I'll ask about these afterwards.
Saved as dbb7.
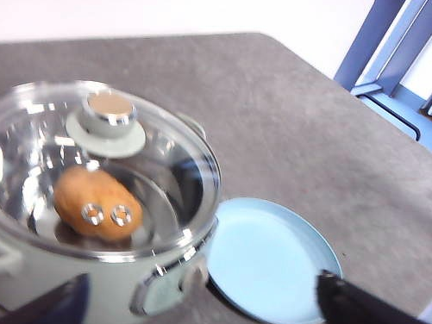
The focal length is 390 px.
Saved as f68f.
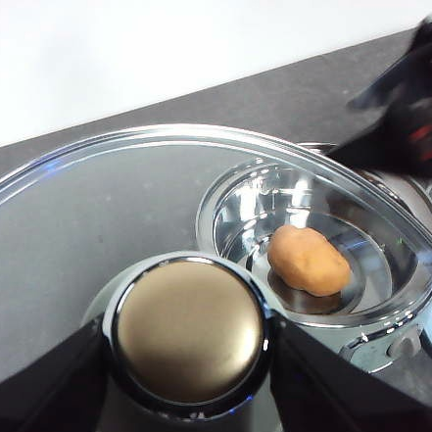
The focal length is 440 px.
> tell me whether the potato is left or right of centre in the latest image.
Right.
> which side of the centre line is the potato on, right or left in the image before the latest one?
Left.
